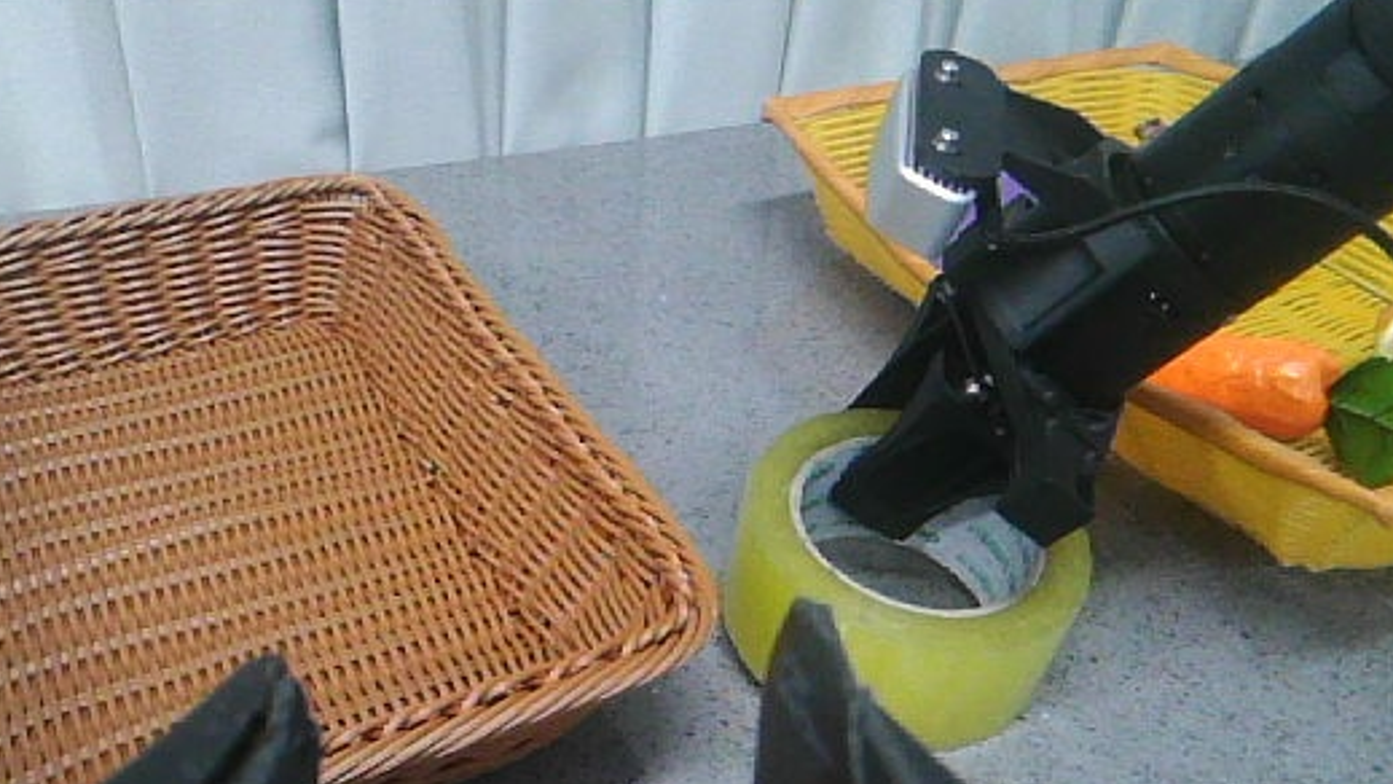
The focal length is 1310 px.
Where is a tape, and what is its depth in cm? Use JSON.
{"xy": [954, 669], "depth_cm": 39.4}
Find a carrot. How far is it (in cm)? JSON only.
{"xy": [1270, 385], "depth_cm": 51.2}
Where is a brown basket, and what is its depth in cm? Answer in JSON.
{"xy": [138, 447], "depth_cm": 52.9}
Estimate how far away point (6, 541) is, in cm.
48.1
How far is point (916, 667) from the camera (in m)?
0.395
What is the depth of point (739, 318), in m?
0.645
